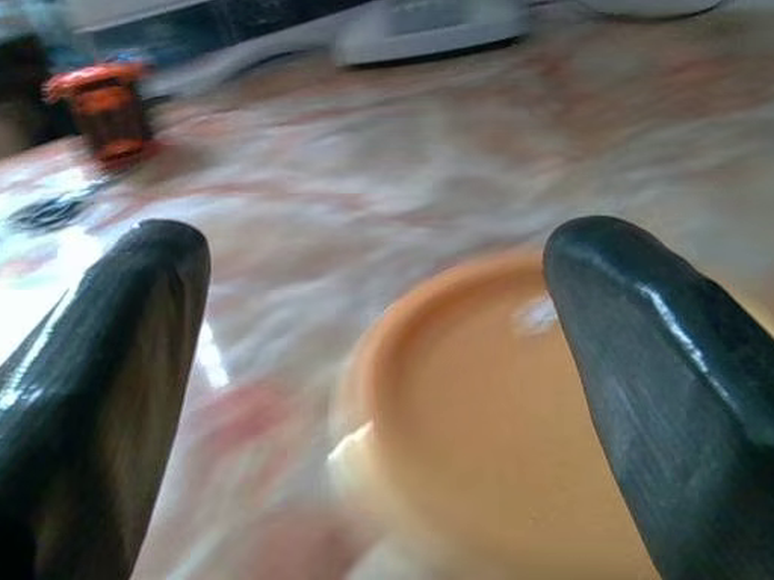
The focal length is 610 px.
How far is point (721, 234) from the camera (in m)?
0.316
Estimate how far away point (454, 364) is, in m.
0.193
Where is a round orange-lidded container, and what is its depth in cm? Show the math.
Position in the image: (102, 95)
Opposite edges: (92, 65), (113, 170)
Span in the image = √((113 - 92)² + (170 - 65)²) = 107 px
Real span ≈ 10.3 cm
Distance = focal length · real span / span in the image = 610 · 10.3 / 107 = 58.7 cm
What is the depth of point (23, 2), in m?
1.032
